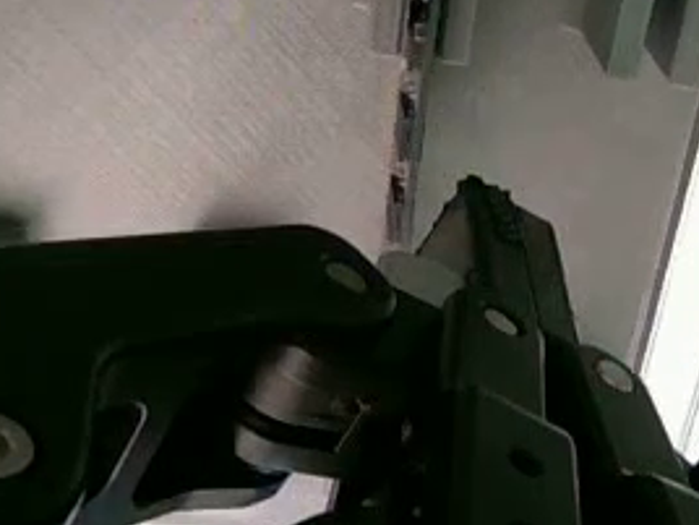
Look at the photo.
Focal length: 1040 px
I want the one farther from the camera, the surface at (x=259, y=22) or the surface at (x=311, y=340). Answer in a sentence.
The surface at (x=259, y=22) is deeper.
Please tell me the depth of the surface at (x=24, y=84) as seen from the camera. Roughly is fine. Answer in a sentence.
It's about 185 mm away.
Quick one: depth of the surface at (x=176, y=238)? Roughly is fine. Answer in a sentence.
The camera is 111 mm from the surface at (x=176, y=238).
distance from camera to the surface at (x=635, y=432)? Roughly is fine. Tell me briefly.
About 116 mm.
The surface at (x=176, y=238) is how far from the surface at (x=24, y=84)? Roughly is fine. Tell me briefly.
~88 mm
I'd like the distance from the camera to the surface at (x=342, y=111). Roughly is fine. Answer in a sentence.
It's roughly 186 mm from the lens.
